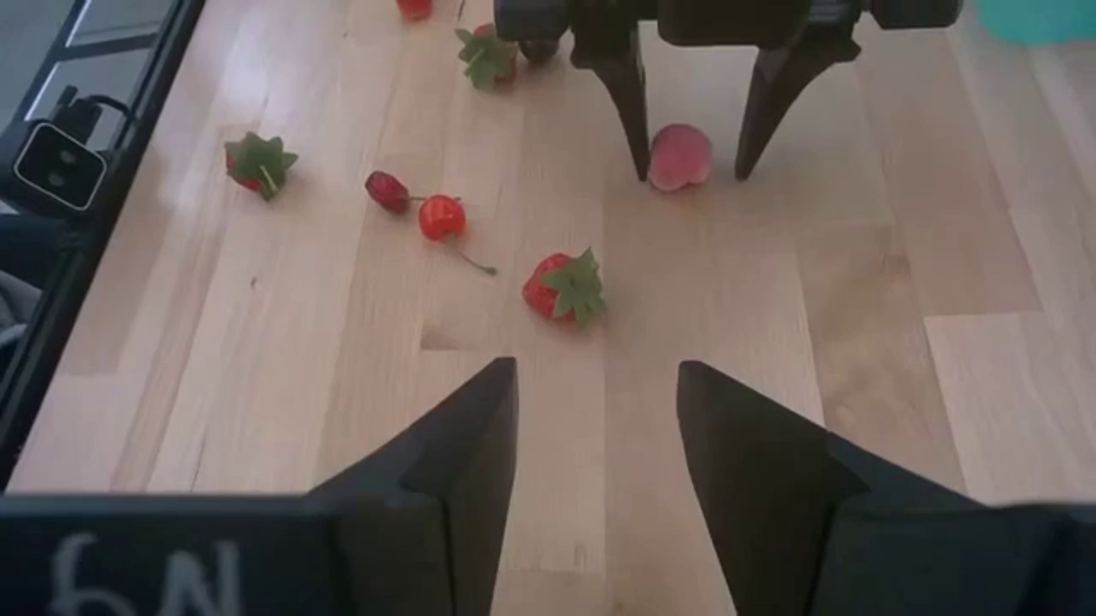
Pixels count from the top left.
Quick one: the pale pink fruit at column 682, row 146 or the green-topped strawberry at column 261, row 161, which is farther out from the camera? The green-topped strawberry
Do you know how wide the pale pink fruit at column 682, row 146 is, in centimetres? 3.0 cm
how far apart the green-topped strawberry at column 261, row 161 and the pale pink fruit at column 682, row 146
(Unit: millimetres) 244 mm
